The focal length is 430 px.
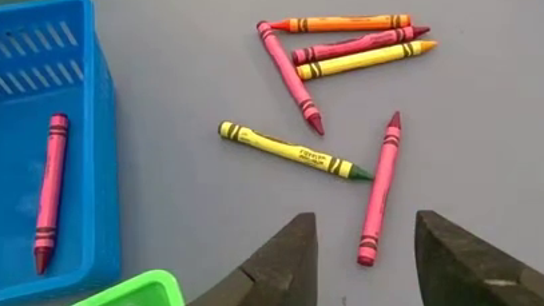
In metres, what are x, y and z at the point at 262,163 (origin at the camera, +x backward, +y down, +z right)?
(-0.245, 0.006, -0.004)

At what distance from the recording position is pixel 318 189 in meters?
0.234

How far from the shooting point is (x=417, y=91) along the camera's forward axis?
258 mm

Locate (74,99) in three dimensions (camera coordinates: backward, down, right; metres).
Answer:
(-0.275, -0.032, -0.117)

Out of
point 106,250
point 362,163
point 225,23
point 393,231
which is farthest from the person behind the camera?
point 225,23

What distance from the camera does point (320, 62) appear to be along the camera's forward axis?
0.879 ft

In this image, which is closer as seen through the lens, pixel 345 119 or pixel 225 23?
pixel 345 119

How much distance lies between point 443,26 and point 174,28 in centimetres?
17.9

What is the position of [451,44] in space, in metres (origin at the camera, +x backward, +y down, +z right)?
(-0.272, -0.071, 0.117)

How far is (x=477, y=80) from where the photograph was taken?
0.844 ft

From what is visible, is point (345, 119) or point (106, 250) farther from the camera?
point (345, 119)

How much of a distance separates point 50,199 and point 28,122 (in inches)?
2.38

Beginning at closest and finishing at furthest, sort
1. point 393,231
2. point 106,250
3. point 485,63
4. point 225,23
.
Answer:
point 106,250
point 393,231
point 485,63
point 225,23

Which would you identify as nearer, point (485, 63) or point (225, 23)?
point (485, 63)

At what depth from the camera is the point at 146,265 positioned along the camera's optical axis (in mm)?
225

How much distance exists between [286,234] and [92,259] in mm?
109

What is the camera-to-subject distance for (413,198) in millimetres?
226

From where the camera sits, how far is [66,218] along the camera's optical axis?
23.9 cm

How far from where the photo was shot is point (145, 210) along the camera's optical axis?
0.785ft

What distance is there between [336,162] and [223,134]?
0.066m

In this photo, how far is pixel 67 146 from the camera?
0.261m

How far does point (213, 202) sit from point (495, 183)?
0.154 metres

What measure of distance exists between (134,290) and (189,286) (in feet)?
0.185
